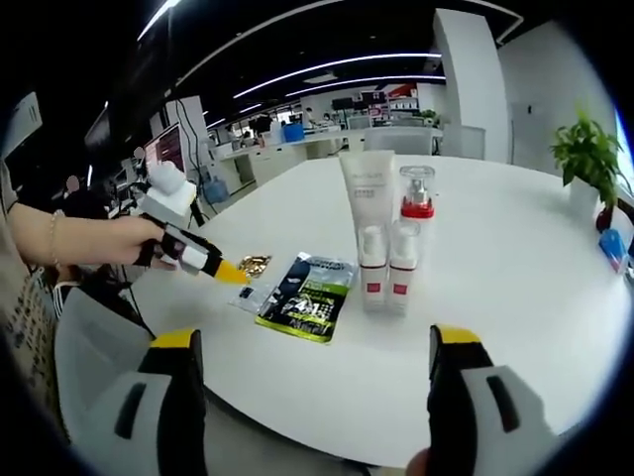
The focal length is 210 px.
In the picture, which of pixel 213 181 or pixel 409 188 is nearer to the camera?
pixel 409 188

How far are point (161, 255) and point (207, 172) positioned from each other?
381.8 centimetres

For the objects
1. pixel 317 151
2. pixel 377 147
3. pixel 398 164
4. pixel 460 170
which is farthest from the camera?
pixel 317 151

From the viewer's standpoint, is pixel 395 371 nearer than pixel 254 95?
Yes

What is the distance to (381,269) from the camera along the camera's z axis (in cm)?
20.5

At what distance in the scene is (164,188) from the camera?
207 mm

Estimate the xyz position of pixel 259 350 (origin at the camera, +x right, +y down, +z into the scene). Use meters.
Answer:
(-0.071, 0.144, 0.230)

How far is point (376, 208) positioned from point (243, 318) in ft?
0.786

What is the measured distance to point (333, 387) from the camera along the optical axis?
0.577 ft

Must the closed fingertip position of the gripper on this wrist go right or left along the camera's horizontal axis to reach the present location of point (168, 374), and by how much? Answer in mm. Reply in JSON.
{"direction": "left", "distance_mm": 70}

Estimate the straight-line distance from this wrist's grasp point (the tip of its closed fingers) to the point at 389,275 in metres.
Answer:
0.108

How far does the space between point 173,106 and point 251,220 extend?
4.402 m

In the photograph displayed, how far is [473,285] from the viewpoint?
23.8 centimetres

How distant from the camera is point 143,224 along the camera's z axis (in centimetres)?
19.4

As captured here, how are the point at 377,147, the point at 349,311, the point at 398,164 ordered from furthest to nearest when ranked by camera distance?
the point at 377,147 > the point at 398,164 > the point at 349,311

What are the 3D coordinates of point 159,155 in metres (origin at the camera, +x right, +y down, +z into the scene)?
(-0.597, -0.316, 0.591)

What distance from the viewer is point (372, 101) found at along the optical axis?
154.46 inches

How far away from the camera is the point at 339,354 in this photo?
0.210 m

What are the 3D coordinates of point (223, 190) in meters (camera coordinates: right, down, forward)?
(-1.612, -0.818, 3.353)

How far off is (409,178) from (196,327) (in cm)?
36.4

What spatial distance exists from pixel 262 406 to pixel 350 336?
0.133m

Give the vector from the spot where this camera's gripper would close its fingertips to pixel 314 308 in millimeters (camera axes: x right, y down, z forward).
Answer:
(-12, 42, 145)

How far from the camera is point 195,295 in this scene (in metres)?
0.343

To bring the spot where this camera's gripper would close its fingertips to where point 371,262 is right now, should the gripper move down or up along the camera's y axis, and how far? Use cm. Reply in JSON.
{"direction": "up", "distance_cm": 3.0}

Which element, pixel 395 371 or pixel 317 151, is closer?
pixel 395 371

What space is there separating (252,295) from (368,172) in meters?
0.255

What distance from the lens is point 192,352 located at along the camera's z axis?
7.2 centimetres
